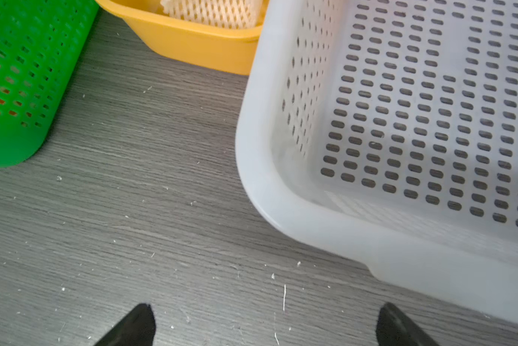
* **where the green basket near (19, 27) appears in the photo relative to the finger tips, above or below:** above
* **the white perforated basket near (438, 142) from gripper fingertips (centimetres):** 18.3
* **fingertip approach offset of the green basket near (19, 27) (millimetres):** 120
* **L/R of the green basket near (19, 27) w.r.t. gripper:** left
